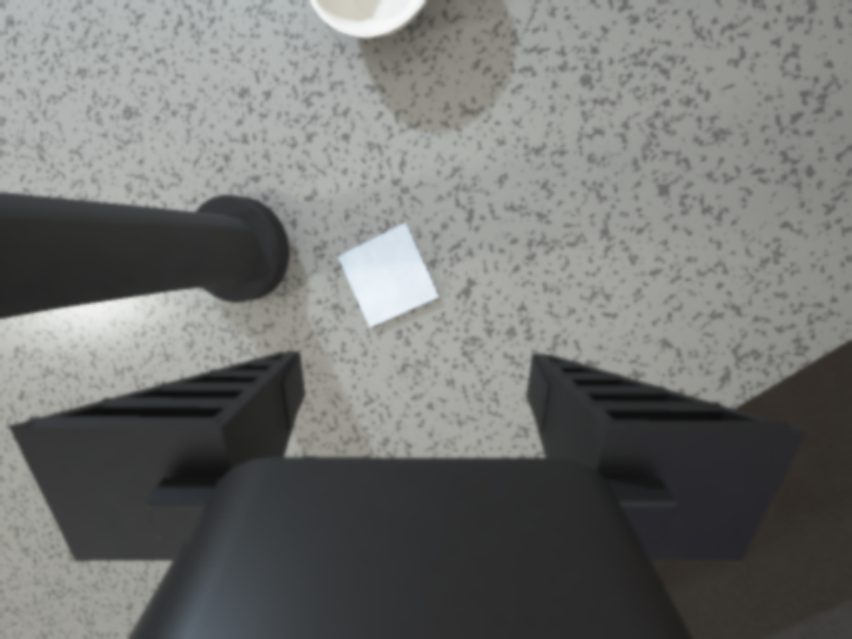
Give the two-axis move, ignoring depth, that centers the gripper on pixel 410,42.
[1] left 0 in, then down 5 in [2] left 0 in, then up 5 in
=> [2]
Looking at this frame, should the TCP go left to align with the tile at 388,275?
[1] No [2] Yes
=> [2]
fingers to pixel 571,351 how far
[1] 6 in [2] 15 in [3] 24 in [4] 9 in
=> [4]
Pixel 420,385: lateral and vertical shift needed to align the TCP?
[1] right 0 in, then down 5 in [2] right 0 in, then up 5 in
=> [1]
How far ahead along the tool axis is the tile at 388,275 from the TCP?
[1] 14 in [2] 3 in [3] 9 in [4] 5 in
=> [3]
What advance is still needed to bring the fingertips level with pixel 420,385?
[1] 29 in [2] 8 in [3] 12 in [4] 19 in
=> [2]
How far away along the pointing direction is pixel 410,42 from the gripper fingertips?
[1] 10 in [2] 22 in
=> [1]
